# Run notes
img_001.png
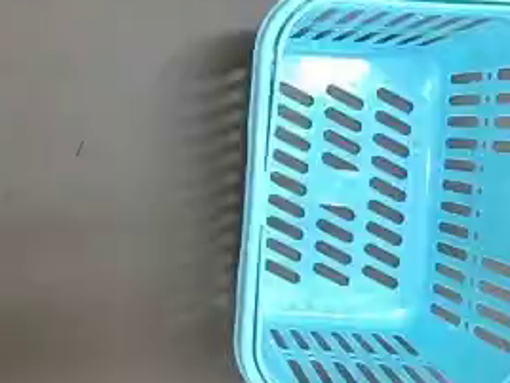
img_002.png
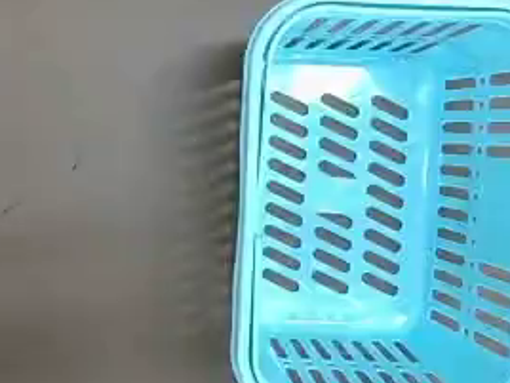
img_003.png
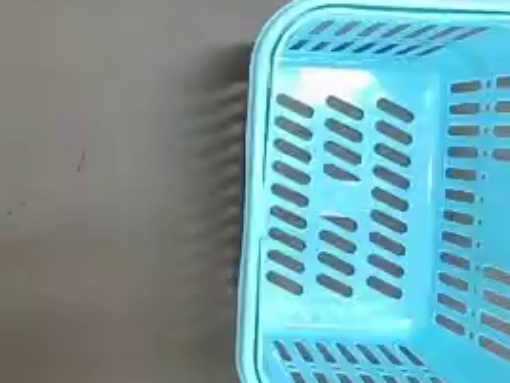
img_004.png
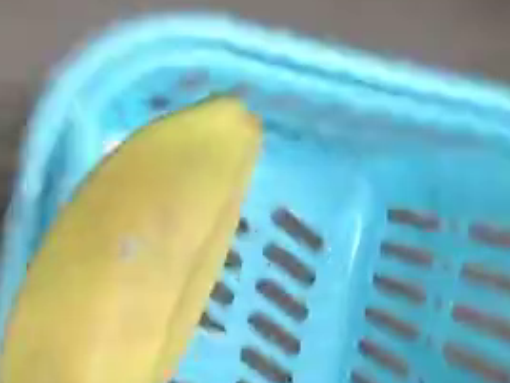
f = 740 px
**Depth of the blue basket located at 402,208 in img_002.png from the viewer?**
63.5 centimeters

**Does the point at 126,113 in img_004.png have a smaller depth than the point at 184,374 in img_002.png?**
Yes

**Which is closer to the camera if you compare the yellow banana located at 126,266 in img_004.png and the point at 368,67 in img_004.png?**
The yellow banana located at 126,266 in img_004.png

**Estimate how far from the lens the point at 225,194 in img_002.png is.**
61.1 centimeters

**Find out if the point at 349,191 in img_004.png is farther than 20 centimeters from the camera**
Yes

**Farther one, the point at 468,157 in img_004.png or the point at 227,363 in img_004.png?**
The point at 227,363 in img_004.png

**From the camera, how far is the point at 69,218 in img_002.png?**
59.0 centimeters

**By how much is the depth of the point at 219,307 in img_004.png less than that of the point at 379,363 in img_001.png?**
18.7 centimeters

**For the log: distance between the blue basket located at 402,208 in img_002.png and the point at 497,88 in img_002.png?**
13.3 centimeters

